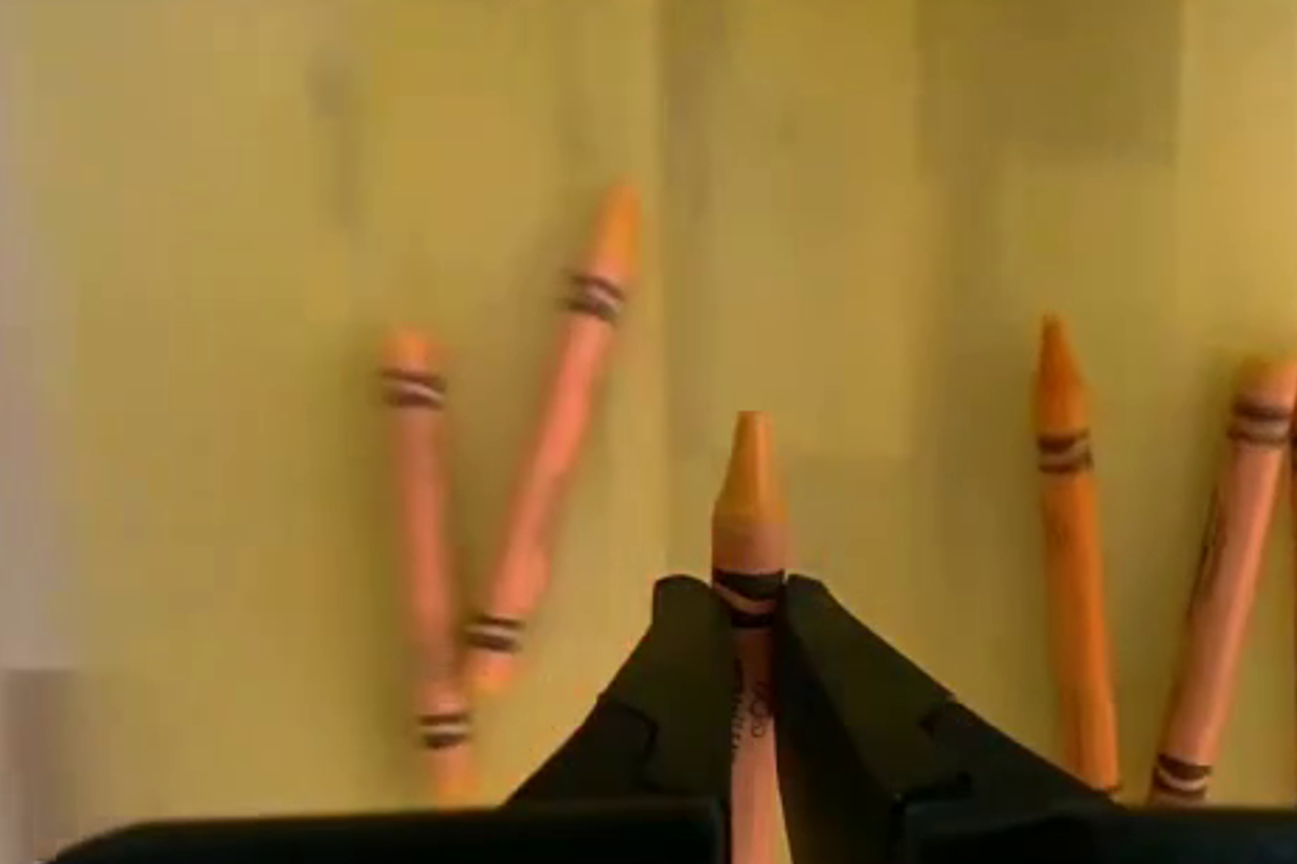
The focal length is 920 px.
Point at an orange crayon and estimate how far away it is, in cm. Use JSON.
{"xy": [603, 280], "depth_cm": 15.9}
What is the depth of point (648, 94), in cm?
15.8
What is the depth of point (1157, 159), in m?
0.15
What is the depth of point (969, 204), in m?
0.16
